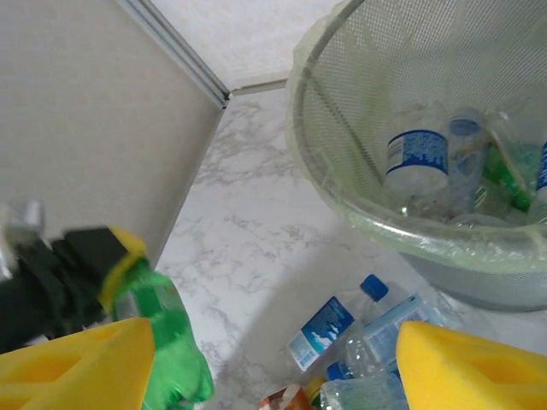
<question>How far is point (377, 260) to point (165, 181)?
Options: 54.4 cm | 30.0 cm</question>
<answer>54.4 cm</answer>
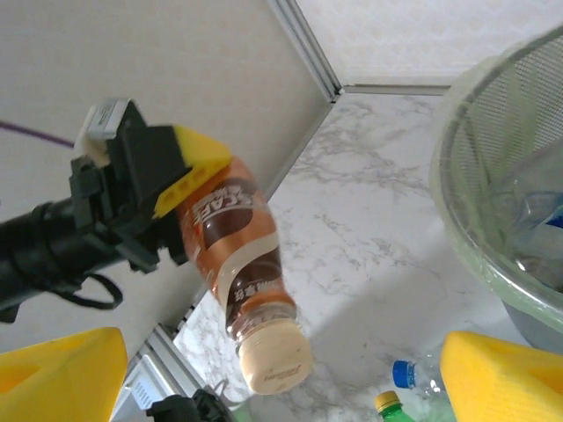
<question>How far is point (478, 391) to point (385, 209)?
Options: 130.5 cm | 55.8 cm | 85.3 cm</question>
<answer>55.8 cm</answer>
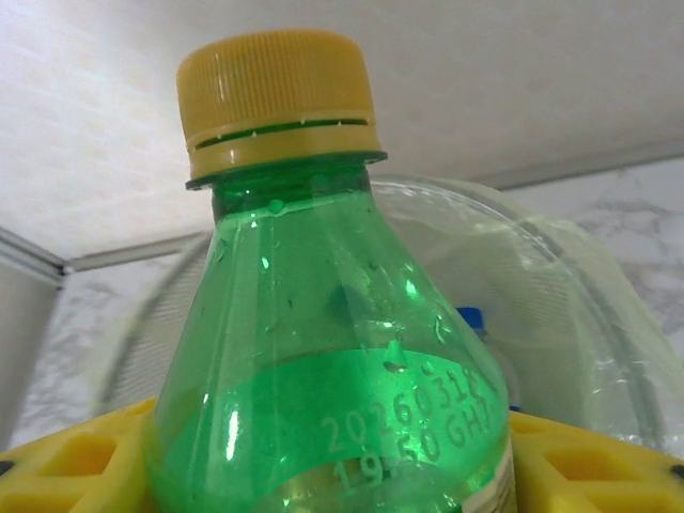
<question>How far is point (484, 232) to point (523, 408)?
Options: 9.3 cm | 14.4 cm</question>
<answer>14.4 cm</answer>
